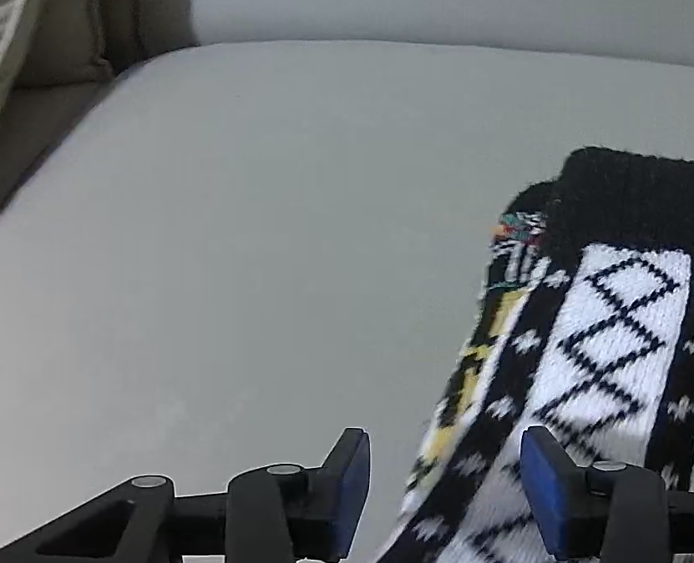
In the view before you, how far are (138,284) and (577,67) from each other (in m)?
0.381

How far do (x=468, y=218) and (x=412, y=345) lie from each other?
0.329 feet

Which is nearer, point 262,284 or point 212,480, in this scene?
point 212,480

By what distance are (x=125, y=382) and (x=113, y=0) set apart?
47.2cm

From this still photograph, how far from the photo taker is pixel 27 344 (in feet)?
1.245

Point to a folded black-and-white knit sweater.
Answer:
[684, 341]

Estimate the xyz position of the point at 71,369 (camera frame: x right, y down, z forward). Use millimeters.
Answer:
(-172, 53, 360)

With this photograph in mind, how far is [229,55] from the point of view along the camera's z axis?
1.896ft

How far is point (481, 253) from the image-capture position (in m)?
0.369

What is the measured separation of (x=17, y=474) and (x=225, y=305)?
0.537 feet

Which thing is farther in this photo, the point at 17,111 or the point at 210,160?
the point at 17,111

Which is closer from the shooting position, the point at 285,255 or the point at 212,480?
the point at 212,480

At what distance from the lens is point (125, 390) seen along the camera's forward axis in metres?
0.344

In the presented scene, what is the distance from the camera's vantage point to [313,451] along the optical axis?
0.302m

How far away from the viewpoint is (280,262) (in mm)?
390

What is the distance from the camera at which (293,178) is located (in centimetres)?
43.9

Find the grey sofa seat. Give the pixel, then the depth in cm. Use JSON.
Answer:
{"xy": [216, 241], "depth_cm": 41.0}

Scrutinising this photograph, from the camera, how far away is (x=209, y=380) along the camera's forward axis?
0.340 metres

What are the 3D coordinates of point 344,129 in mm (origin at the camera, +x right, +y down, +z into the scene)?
(-4, -114, 468)
